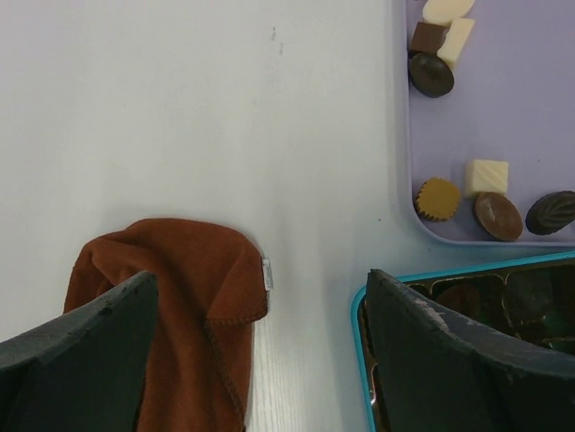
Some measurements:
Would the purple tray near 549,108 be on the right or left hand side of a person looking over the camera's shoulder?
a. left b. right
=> b
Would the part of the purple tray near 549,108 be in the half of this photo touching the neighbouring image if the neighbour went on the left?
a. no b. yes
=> a
